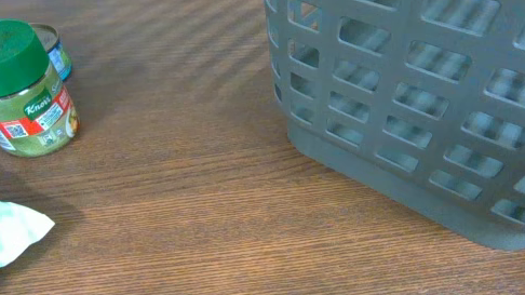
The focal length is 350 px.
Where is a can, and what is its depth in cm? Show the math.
Location: (52, 38)
Opposite edges: (41, 24), (70, 74)
Size in the image = sqrt((70 - 41)^2 + (74 - 24)^2) = 58 px
Real size ≈ 5.7 cm
Distance from the camera = focal length * real size / size in the image = 350 * 5.7 / 58 = 34.4 cm
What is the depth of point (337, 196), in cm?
25.9
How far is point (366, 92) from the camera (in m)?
0.185
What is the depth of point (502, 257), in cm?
22.6
